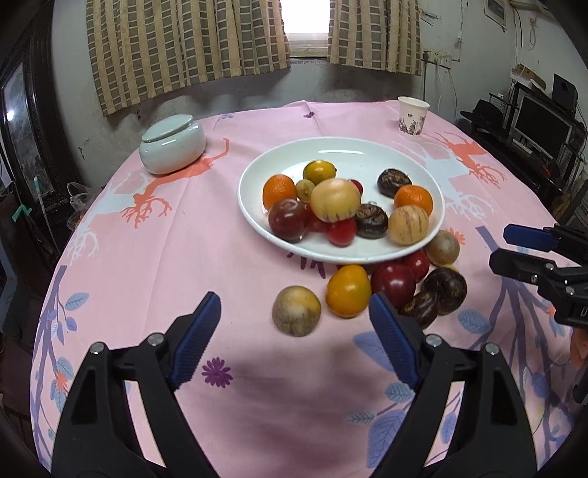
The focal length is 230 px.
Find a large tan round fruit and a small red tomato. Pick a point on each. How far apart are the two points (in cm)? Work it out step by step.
Large tan round fruit: at (409, 221), depth ~ 18.5 cm
Small red tomato: at (341, 231), depth ~ 20.6 cm
Difference across the image ~ 6.0 cm
Depth difference = 20.6 - 18.5 = 2.1 cm
Total distance = sqrt(difference across the image**2 + depth difference**2) = sqrt(6.0**2 + 2.1**2) = 6.4 cm
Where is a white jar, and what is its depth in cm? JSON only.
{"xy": [174, 141], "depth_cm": 33.1}
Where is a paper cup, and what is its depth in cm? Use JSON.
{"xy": [413, 110], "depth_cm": 36.8}
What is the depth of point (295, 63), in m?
0.801
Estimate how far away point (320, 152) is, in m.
0.346
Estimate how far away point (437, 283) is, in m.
0.164
